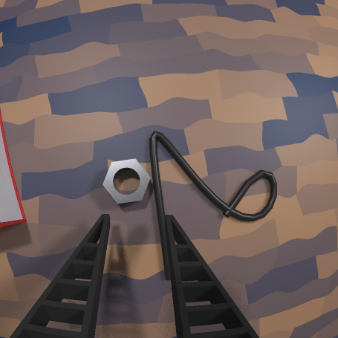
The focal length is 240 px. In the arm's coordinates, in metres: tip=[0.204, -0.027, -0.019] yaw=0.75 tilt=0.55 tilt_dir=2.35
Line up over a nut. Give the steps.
Nut: at (114, 172)
Spot straight below the gripper: (137, 217)
Offset right in the picture ≈ -0.014 m
Offset up in the picture ≈ 0.029 m
Picture right, in the arm's axes = (cos(yaw), sin(yaw)) = (cos(0.75), sin(0.75)) = (0.732, 0.682)
Picture up, in the arm's axes = (-sin(yaw), cos(yaw)) = (-0.682, 0.732)
Move = offset right × picture right + offset up × picture up = -0.014 × (0.732, 0.682) + 0.029 × (-0.682, 0.732) = (-0.030, 0.012) m
Goal = tip + move = (0.204, -0.027) + (-0.030, 0.012) = (0.174, -0.015) m
Length of the move = √((-0.030)² + 0.012²) = 0.032 m
Lined up to begin with (within 0.02 m)? 0.032 ≥ 0.02, so no
